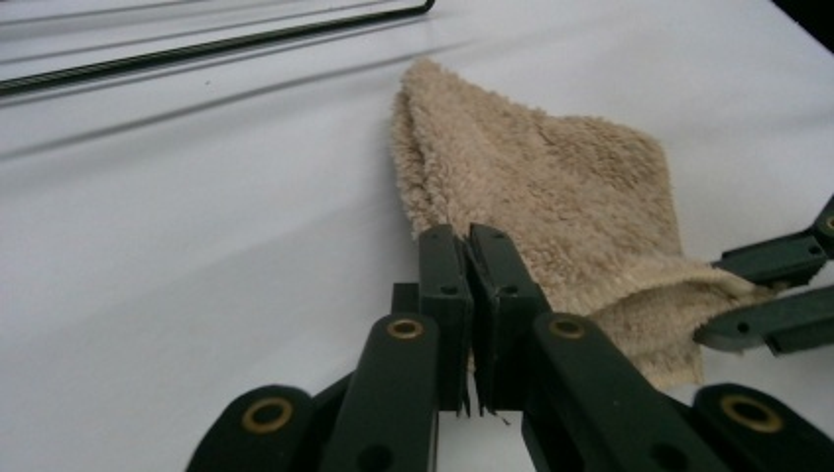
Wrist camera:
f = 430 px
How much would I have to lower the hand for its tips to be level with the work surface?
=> ~40 mm
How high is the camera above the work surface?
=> ~136 mm
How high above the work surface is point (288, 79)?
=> ~0 mm
